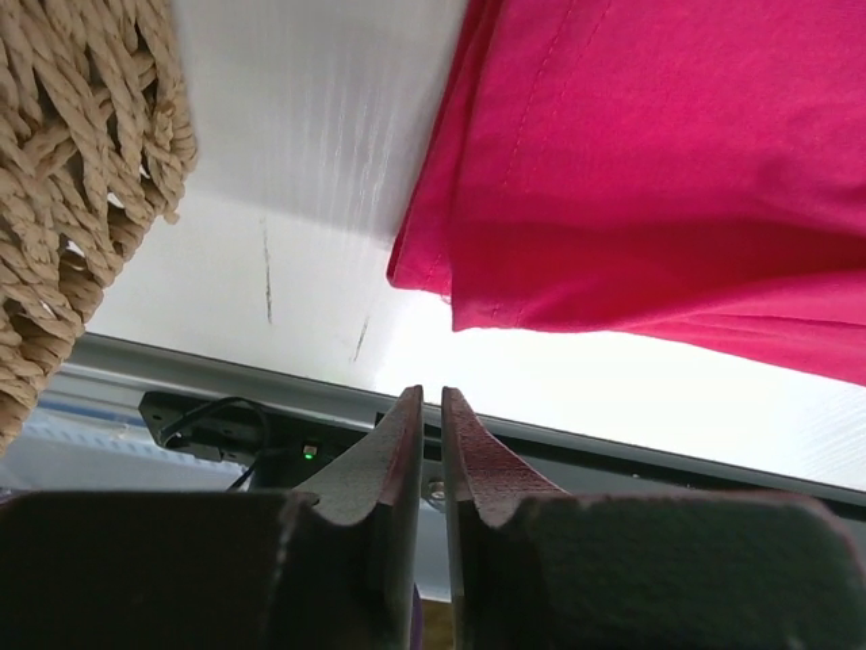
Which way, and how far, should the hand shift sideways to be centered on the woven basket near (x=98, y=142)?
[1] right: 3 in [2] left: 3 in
[2]
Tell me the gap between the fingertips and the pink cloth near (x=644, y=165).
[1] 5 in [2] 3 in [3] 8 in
[2]
